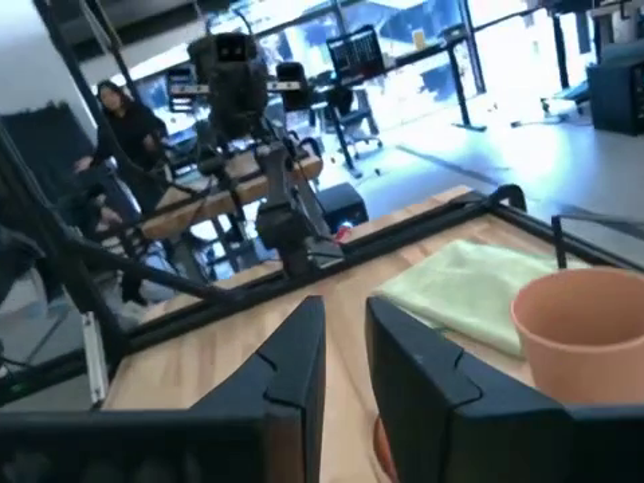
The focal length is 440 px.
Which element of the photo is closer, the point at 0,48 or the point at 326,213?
the point at 326,213

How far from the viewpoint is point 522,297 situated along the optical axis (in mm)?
301

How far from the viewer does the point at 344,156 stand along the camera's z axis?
15.338 ft

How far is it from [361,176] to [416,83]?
117.3cm

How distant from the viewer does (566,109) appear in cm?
403.1

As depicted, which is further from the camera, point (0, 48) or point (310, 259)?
point (0, 48)

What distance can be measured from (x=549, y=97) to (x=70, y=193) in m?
4.120

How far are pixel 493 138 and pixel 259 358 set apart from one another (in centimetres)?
464.4

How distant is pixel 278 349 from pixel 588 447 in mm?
48

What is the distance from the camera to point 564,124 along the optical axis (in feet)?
12.931

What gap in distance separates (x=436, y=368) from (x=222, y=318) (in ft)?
2.515

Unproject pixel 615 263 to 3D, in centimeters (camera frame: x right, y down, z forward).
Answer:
(36.6, 2.8, 54.9)

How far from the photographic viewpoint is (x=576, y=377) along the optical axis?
0.253 metres

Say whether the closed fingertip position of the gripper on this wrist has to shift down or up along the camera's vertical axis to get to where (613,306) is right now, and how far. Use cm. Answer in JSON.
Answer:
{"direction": "down", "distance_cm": 2.5}

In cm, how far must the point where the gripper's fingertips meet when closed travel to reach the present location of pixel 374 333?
1.2

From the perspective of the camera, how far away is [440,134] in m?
5.028

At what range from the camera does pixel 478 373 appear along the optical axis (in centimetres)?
6.9

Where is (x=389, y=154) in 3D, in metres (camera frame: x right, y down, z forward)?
(0.757, -0.970, 4.921)

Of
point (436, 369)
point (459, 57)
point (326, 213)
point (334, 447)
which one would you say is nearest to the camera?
point (436, 369)

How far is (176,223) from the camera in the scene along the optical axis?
1728 mm

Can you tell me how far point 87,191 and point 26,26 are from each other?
8.344 feet

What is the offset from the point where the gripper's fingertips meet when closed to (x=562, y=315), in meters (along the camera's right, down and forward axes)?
(0.162, 0.034, 0.202)

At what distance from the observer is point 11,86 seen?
11.487 ft

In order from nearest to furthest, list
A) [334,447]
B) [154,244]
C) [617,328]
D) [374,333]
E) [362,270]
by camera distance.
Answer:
[374,333] → [617,328] → [334,447] → [362,270] → [154,244]

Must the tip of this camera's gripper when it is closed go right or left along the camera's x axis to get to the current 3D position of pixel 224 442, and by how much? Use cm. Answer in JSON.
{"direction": "left", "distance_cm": 1.6}

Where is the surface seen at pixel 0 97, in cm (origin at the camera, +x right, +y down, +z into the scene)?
(-263.8, -118.4, 350.1)

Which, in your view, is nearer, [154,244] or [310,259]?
[310,259]
